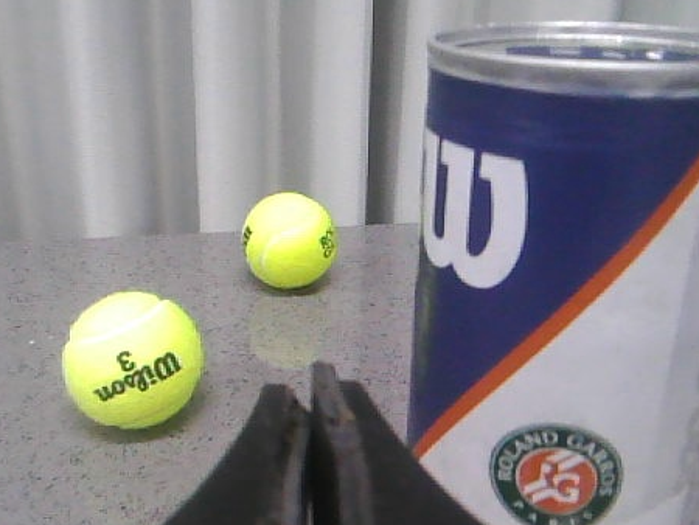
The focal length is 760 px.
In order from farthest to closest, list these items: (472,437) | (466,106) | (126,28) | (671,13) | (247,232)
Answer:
1. (671,13)
2. (126,28)
3. (247,232)
4. (472,437)
5. (466,106)

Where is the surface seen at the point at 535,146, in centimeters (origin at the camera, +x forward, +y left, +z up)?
(15.1, -3.6, 2.3)

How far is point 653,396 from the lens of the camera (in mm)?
169

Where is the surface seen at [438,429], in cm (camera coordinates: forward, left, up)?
(18.9, -2.2, -4.1)

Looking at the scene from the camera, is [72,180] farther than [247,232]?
Yes

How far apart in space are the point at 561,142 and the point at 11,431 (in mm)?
326

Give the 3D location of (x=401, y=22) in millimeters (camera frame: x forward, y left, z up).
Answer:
(619, -42, 194)

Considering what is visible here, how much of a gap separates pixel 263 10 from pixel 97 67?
0.449 feet

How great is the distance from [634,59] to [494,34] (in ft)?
0.116

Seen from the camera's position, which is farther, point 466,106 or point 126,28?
point 126,28

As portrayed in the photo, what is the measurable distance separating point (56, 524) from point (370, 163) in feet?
1.399

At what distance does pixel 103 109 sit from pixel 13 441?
0.997ft

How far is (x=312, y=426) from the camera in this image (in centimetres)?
11.3

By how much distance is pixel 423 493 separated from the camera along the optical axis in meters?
0.085

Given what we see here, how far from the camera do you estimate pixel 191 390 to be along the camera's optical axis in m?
0.376

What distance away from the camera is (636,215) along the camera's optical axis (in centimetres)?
15.1

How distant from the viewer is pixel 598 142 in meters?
0.146

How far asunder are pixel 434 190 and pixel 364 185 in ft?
1.590

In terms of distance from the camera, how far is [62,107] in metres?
0.589

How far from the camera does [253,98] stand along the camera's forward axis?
0.621m

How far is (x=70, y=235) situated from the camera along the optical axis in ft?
2.067

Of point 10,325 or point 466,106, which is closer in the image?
point 466,106

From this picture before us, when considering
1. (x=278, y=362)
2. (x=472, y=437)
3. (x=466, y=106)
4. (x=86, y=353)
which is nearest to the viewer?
(x=466, y=106)
